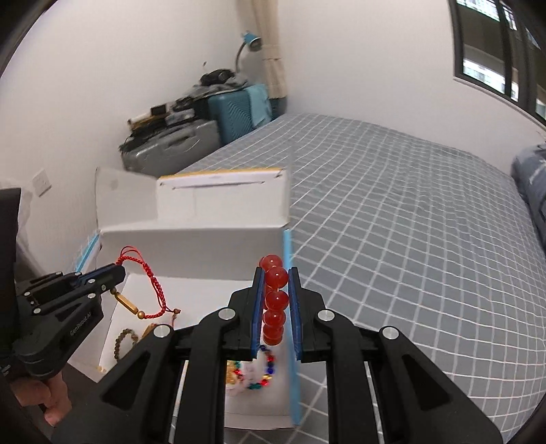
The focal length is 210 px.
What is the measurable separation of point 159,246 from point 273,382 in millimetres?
266

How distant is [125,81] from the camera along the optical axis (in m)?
0.601

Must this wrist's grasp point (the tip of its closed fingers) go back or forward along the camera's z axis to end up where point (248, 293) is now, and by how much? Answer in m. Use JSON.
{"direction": "back", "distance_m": 0.043}

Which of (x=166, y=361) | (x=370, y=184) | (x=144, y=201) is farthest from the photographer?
(x=370, y=184)

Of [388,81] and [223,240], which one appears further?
[388,81]

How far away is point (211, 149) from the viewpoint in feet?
3.066

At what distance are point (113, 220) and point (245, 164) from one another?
0.533 m

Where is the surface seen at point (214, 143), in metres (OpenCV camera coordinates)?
(-0.311, -0.381, 0.932)

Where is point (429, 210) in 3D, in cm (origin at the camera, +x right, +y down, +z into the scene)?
(44.4, -3.6, 50.5)

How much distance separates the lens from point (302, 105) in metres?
1.144

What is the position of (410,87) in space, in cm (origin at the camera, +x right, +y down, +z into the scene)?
(65.4, -67.1, 73.5)

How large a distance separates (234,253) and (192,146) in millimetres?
728

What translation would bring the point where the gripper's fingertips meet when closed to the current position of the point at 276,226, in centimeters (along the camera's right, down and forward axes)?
(-0.4, -3.1, 14.5)

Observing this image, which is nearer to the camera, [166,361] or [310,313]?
[166,361]

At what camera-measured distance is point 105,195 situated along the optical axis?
302 millimetres

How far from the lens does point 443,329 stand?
0.784 feet

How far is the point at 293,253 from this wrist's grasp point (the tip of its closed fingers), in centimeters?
27.7

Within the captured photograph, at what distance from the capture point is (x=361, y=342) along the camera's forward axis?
0.061 m

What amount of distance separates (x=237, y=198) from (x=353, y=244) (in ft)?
0.944

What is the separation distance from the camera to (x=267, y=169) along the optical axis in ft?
1.649

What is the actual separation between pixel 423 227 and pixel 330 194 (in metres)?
0.278

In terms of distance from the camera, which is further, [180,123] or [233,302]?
[180,123]

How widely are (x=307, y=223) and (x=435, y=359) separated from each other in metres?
0.389

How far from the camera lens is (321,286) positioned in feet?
1.119

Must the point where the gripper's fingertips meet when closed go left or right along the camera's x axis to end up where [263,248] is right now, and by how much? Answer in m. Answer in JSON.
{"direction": "left", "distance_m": 0.023}

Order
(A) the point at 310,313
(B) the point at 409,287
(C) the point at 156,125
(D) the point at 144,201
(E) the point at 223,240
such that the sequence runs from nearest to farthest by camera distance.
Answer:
(A) the point at 310,313, (E) the point at 223,240, (B) the point at 409,287, (D) the point at 144,201, (C) the point at 156,125

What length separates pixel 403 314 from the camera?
28.0 cm
